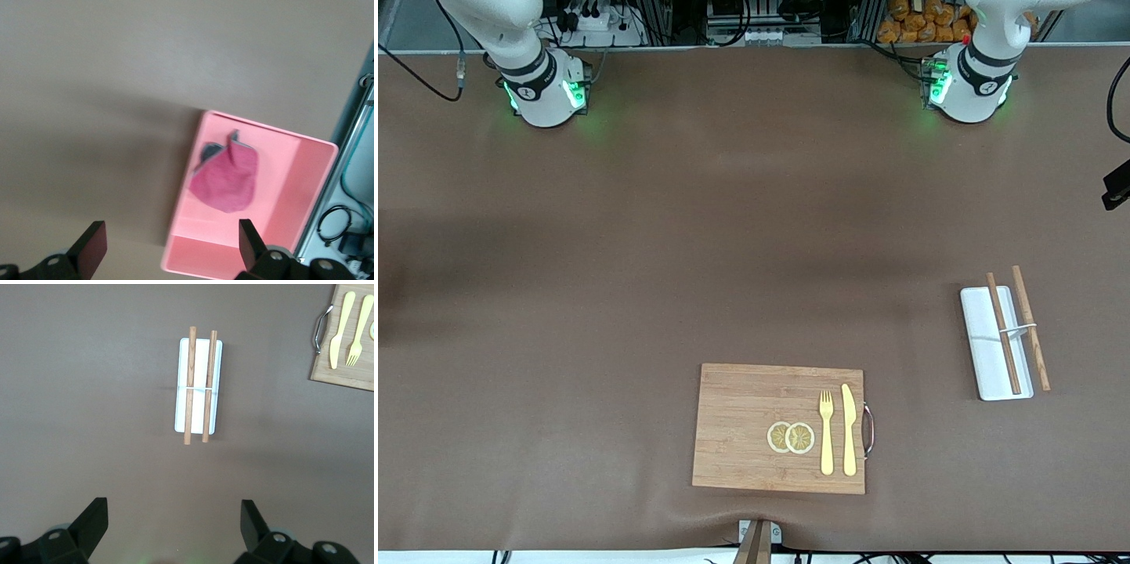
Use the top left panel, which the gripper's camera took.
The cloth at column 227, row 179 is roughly 151 mm across.
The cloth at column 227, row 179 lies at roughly 465 mm from the camera.
